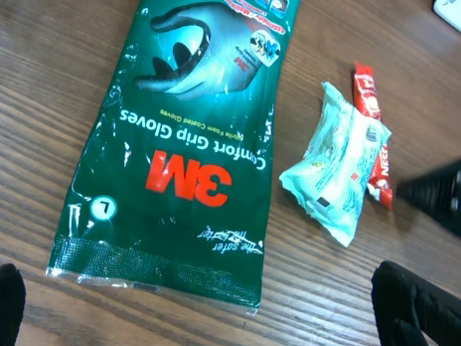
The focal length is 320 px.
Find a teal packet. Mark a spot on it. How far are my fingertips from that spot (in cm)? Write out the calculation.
Where the fingertips would meet: at (201, 281), depth: about 9.5 cm
Teal packet: at (161, 232), depth: about 21.2 cm
Ahead = object depth - fingertip depth = 21.2 - 9.5 = 11.7 cm
Right of the fingertips: about -2.8 cm
Down from the fingertips: about 0.8 cm
Distance = sqrt(ahead^2 + right^2 + down^2) = sqrt(11.7^2 + (-2.8)^2 + 0.8^2) = 12.1 cm
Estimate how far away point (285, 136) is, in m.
0.285
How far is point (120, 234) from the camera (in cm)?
20.3
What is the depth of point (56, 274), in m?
0.194
